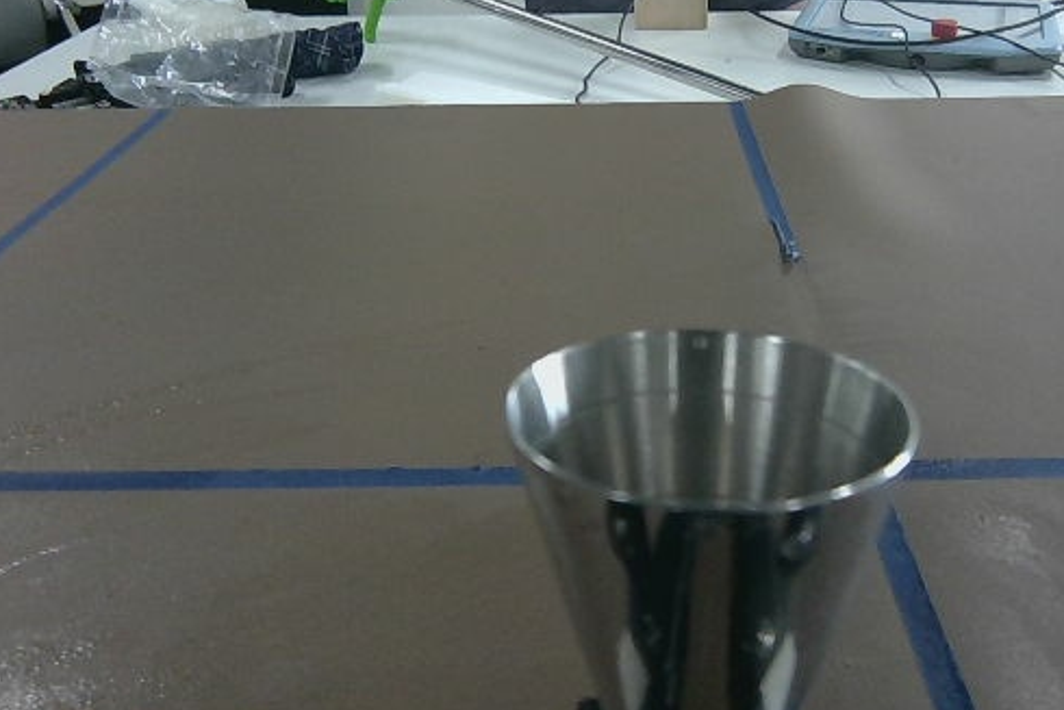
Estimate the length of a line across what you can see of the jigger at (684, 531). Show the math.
Actual size ≈ 6.3 cm
Endpoints: (543, 531), (876, 531)
Apparent size = 876 - 543 = 333 px
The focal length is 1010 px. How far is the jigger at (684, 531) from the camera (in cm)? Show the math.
Distance from the camera = focal length * actual size / apparent size = 1010 * 6.3 / 333 = 19.1 cm
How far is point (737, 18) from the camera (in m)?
1.352
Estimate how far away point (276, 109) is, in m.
0.709
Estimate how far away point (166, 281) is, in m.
0.481
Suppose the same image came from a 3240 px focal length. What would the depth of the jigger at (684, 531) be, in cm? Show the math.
Distance from the camera = focal length * actual size / apparent size = 3240 * 6.3 / 333 = 61.3 cm
